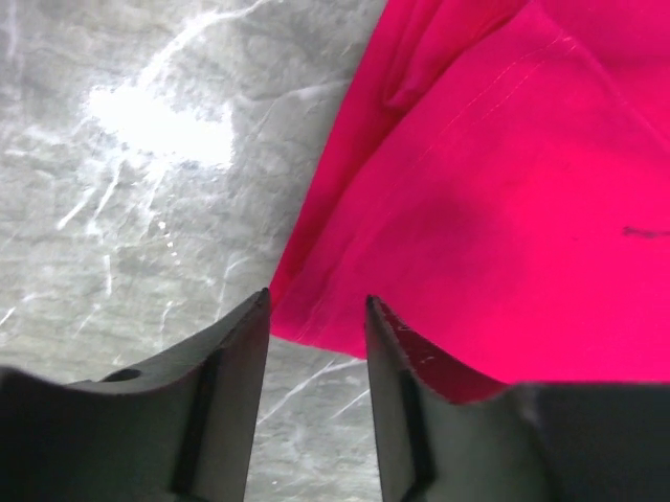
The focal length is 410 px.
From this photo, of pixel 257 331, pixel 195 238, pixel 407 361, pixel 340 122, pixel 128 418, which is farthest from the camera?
pixel 195 238

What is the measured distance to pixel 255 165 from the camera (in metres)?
0.152

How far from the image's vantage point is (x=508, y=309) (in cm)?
18.9

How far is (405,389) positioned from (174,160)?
121mm

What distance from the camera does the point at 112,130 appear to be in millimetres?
142

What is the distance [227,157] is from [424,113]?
72 mm

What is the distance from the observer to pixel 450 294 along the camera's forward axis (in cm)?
18.3

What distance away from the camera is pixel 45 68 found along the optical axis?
131mm

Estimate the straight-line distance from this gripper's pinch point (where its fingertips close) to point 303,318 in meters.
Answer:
0.033

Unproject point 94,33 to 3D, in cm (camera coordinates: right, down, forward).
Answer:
(-7.5, -6.9, 12.7)

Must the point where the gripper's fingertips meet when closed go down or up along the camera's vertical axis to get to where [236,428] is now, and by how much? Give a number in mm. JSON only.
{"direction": "down", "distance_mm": 23}

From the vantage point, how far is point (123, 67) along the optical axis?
0.433 feet

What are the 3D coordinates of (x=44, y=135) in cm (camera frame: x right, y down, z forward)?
(-10.0, -4.1, 14.1)

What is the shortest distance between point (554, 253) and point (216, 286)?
0.147m

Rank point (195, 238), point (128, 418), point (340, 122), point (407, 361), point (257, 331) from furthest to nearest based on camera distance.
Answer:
point (195, 238)
point (340, 122)
point (257, 331)
point (407, 361)
point (128, 418)

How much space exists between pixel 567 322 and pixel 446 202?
0.094m

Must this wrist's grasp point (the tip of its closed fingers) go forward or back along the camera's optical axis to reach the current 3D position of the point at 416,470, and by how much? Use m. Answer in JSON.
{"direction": "back", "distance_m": 0.087}

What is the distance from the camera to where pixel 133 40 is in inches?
5.06

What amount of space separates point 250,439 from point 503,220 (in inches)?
4.90

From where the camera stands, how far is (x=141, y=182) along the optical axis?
152 millimetres

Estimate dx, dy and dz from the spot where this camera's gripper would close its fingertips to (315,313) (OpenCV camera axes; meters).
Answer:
(-0.002, 0.008, 0.029)

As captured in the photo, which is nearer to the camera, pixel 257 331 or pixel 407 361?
pixel 407 361

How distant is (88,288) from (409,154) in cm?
14.4

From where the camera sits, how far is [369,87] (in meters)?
0.139

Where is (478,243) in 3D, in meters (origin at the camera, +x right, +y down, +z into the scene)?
(0.061, -0.004, 0.171)

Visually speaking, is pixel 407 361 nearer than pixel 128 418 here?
No

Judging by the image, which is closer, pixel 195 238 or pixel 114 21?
pixel 114 21
